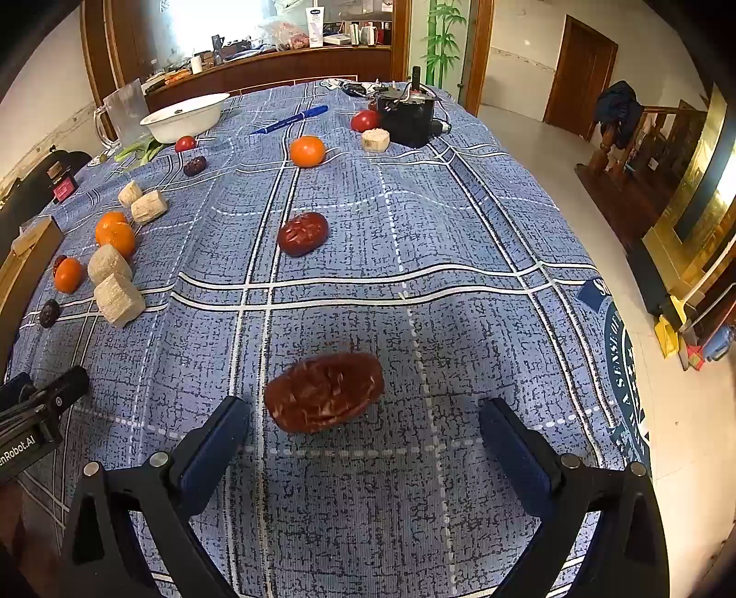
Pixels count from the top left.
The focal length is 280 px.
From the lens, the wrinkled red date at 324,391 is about 4 in away.
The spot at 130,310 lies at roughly 5 in from the camera.
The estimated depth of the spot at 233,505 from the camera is 3 in.
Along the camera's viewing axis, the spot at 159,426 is 4 in out.
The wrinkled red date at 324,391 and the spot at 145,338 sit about 5 in from each other.
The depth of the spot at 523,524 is 3 in.
